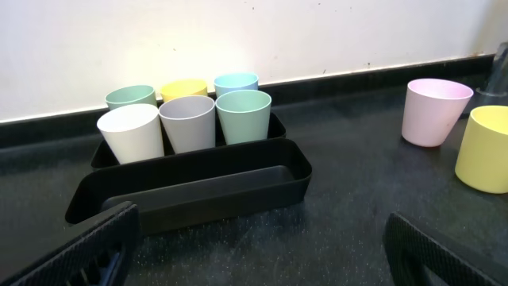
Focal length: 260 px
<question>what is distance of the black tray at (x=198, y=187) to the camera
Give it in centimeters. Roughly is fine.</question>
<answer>Approximately 35 centimeters.</answer>
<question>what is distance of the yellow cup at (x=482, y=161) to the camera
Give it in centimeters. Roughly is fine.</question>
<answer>Approximately 30 centimeters.</answer>
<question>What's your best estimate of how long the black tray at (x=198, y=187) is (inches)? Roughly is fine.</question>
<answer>About 11 inches, I think.</answer>
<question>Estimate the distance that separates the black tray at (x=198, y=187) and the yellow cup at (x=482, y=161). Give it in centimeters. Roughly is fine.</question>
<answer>Best guess: 35 centimeters.</answer>
